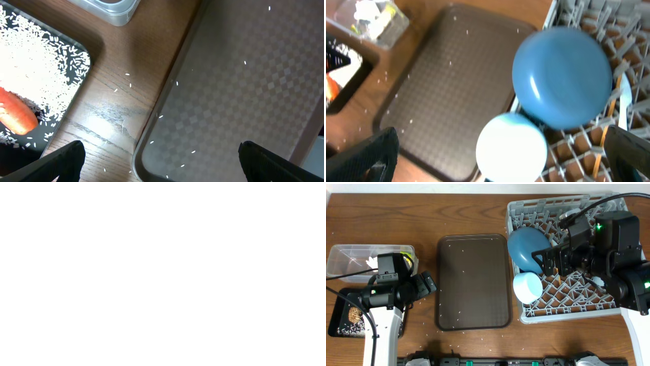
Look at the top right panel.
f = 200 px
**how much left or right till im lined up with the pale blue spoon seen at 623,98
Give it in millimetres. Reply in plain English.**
Centering the tool tip on the pale blue spoon seen at 623,98 calls for a sideways translation of 240 millimetres to the right.

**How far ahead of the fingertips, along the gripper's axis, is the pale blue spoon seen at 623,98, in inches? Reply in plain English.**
The along-axis distance from the fingertips to the pale blue spoon seen at 623,98 works out to 11 inches.

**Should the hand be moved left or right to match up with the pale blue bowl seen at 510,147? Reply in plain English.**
Aligning the TCP with the pale blue bowl seen at 510,147 requires a shift to the right.

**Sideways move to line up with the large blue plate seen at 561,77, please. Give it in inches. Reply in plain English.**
The TCP must translate sideways to align with the large blue plate seen at 561,77, by 4 inches to the right.

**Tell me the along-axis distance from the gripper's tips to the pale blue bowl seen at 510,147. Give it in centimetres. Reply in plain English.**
Depth-wise, along the approach, the pale blue bowl seen at 510,147 lies in front of the fingers by 15 centimetres.

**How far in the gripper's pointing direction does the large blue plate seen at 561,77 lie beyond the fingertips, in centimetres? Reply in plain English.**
The approach-axis offset between the TCP and the large blue plate seen at 561,77 is 24 centimetres.

